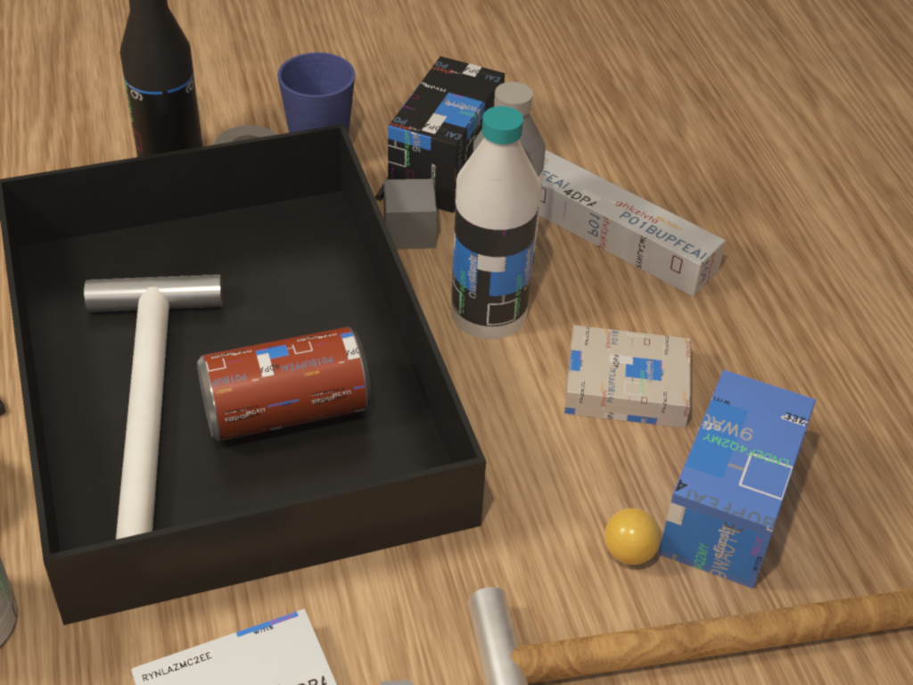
**Taking 220 cm as the threshold, is the can near (283, 383) beyond it from the camera?**
No.

**In terms of distance to the camera, which is greater: the point at (86, 127) or the box near (736, 478)?**
point at (86, 127)

**How far is the box near (736, 478) away from the bottle near (495, 231)? Answer in cm. A rough figure will do.**
26

**Please tell me the depth of the bottle near (495, 231) as seen from the camera. Answer in cm. A rough figure will do.**
104

**Looking at this photo, what's the depth of the point at (374, 327)? Answer in cm. A rough figure will do.**
112

**Quick one: depth of the point at (329, 676)? Answer in cm. A rough figure will do.**
88

